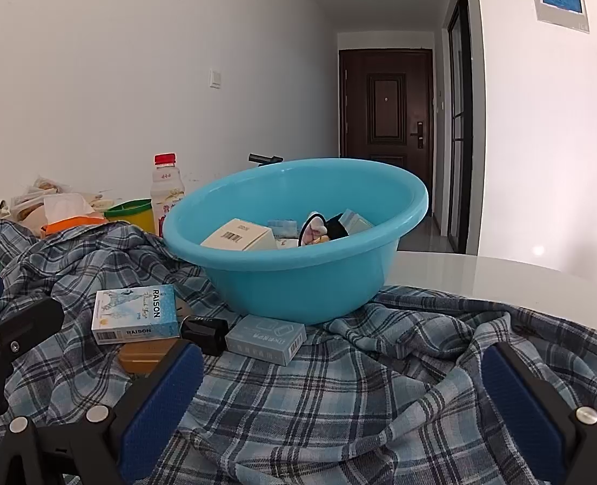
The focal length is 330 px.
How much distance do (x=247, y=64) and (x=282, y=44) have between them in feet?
2.021

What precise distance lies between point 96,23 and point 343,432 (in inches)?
45.33

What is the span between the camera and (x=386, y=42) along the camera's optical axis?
141.63 inches

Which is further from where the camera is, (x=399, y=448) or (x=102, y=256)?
(x=102, y=256)

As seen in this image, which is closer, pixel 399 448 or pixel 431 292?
pixel 399 448

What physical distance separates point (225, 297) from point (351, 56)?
14.187ft

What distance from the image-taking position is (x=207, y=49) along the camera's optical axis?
4.302 feet

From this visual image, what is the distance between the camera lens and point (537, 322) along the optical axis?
23.4 cm

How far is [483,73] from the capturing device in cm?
126.1

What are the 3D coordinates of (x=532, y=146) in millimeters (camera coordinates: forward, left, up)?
(1252, -1107, 476)

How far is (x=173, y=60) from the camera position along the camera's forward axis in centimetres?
111.0

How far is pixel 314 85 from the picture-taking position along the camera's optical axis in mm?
2968

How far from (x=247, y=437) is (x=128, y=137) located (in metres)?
1.062

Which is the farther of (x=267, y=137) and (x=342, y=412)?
(x=267, y=137)

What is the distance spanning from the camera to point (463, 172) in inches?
92.56

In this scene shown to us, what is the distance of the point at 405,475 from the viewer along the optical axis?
0.159m

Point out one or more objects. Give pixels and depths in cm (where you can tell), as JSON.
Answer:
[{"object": "white-blue RAISON box", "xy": [135, 314], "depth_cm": 28.5}, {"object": "amber plastic case", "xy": [145, 354], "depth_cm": 25.9}, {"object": "plaid shirt-like cloth", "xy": [450, 371]}, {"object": "grey-blue box", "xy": [266, 336], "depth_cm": 29.8}, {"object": "white table", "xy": [531, 279], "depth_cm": 41.9}, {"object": "blue plastic basin", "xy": [243, 271]}]

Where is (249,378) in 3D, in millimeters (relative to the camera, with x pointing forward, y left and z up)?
(266, 44, -116)
